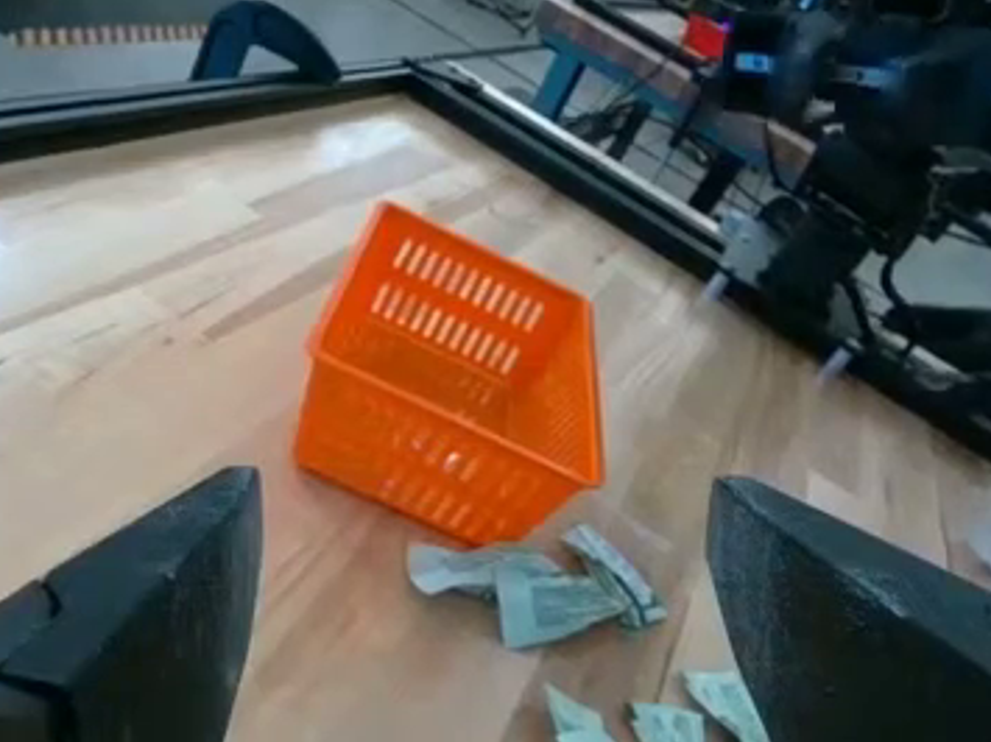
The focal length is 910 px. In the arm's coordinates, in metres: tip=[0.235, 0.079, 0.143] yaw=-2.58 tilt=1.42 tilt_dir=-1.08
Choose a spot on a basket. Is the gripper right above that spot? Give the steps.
Basket: pixel (462, 447)
Going straight down, the gripper lands: below the picture
Offset right in the picture: about 0.047 m
Offset up in the picture: about 0.167 m
Picture right, in the arm's axes = (cos(yaw), sin(yaw)) = (cos(-2.58), sin(-2.58)) = (-0.846, -0.533)
Picture up, in the arm's axes = (-sin(yaw), cos(yaw)) = (0.533, -0.846)
Move = offset right * picture right + offset up * picture up = 0.047 * (-0.846, -0.533) + 0.167 * (0.533, -0.846) = (0.049, -0.166) m
Goal = tip + move = (0.235, 0.079) + (0.049, -0.166) = (0.284, -0.087) m
Length of the move = sqrt(0.049^2 + (-0.166)^2) = 0.173 m
Lined up (within 0.02 m)? 0.173 >= 0.02, so no
